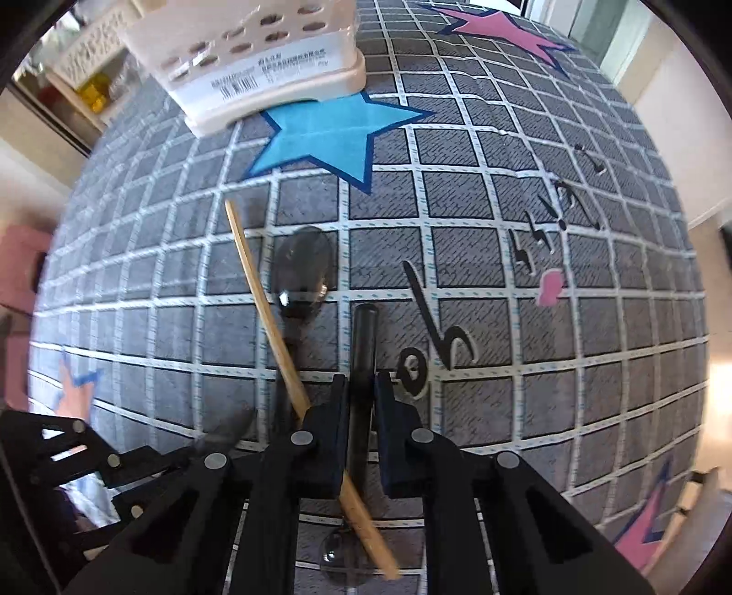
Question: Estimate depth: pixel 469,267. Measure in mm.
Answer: 135 mm

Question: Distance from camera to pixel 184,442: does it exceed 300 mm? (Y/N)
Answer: N

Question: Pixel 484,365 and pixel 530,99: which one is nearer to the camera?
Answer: pixel 484,365

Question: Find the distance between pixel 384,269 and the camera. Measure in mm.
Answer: 139 mm

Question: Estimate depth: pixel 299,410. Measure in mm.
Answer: 122 mm

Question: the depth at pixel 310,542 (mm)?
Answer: 115 mm

